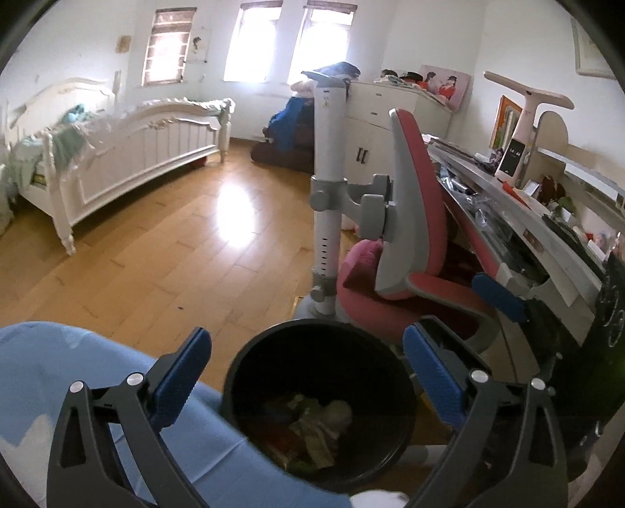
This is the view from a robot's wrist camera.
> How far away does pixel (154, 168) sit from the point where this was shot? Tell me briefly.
I'd say 1.44 m.
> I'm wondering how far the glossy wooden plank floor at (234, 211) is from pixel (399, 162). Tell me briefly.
roughly 1.33 m
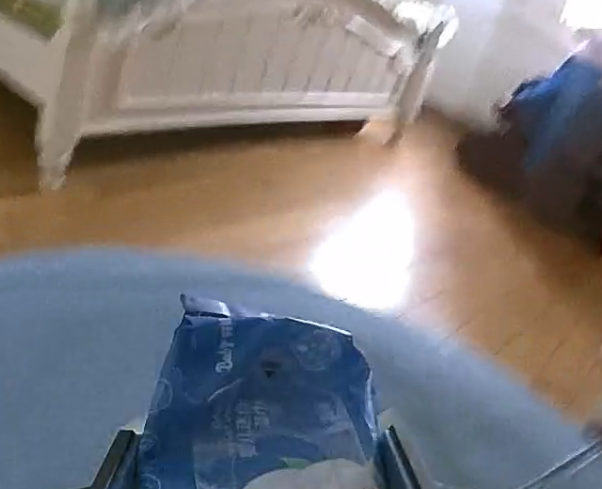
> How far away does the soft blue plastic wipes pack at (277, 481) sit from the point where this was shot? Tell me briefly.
I'd say 0.10 m.
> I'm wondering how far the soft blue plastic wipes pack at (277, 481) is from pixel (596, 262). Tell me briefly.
roughly 2.73 m
